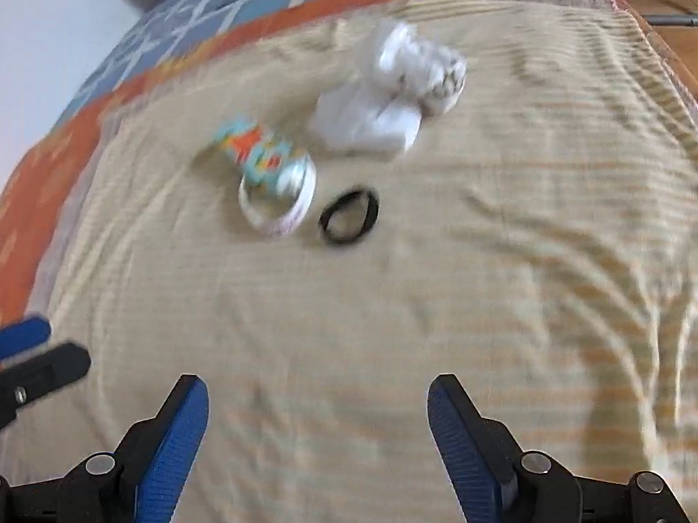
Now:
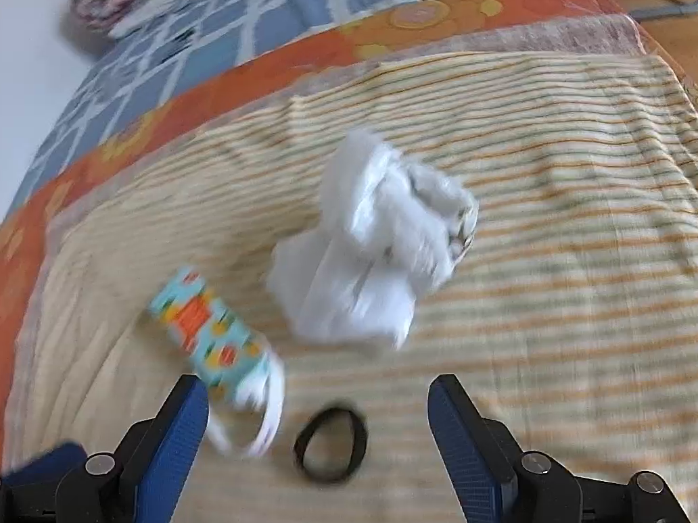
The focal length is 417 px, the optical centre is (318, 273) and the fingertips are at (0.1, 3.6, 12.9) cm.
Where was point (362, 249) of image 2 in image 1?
[384, 78]
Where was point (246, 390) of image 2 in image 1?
[286, 179]
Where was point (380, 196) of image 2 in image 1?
[399, 53]
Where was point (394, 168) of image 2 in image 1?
[410, 39]
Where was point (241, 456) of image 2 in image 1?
[274, 228]
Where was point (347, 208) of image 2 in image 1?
[375, 55]
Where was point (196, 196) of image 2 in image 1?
[252, 81]
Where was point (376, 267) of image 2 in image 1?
[393, 101]
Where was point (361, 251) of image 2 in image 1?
[383, 80]
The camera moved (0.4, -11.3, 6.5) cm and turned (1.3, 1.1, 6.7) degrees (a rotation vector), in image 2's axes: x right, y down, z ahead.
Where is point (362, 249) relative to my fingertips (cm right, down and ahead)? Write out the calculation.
Same point in image 1: (384, 78)
Lens distortion: too large to triangulate
Depth ≈ 18.3 cm
Right of the camera = (x - centre x) · depth / focal length = (362 - 318) · 18.3 / 417 = 1.9 cm
Down from the camera = (y - centre y) · depth / focal length = (249 - 273) · 18.3 / 417 = -1.1 cm
From the fingertips = (right, down, depth) - fingertips = (1.9, -1.1, 18.3) - (0.1, 3.6, 12.9) = (1.8, -4.7, 5.4) cm
Between the fingers? no
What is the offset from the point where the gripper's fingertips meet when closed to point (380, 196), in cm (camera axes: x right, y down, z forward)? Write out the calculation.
Same point in image 1: (399, 53)
Lens distortion: too large to triangulate
Depth ≈ 18.1 cm
Right of the camera = (x - centre x) · depth / focal length = (380 - 318) · 18.1 / 417 = 2.7 cm
Down from the camera = (y - centre y) · depth / focal length = (196 - 273) · 18.1 / 417 = -3.3 cm
From the fingertips = (right, down, depth) - fingertips = (2.7, -3.3, 18.1) - (0.1, 3.6, 12.9) = (2.6, -6.9, 5.2) cm
Between the fingers? no
